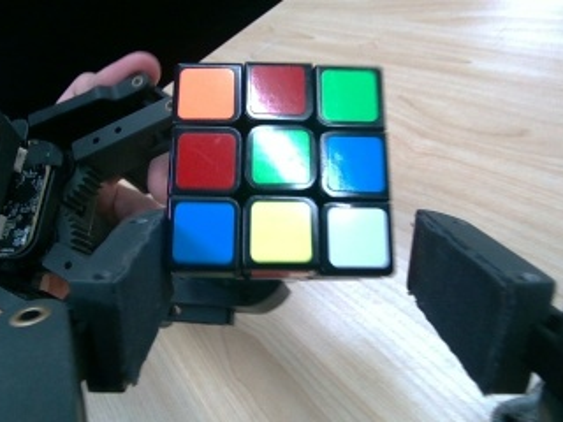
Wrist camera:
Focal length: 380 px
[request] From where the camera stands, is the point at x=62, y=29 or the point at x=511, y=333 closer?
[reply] the point at x=511, y=333
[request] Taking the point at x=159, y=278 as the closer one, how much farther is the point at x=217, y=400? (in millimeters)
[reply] 126 mm
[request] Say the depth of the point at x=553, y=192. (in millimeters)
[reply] 223 mm
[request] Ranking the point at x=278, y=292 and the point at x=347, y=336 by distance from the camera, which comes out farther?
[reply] the point at x=347, y=336
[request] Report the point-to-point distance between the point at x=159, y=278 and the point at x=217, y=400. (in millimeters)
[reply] 154 mm
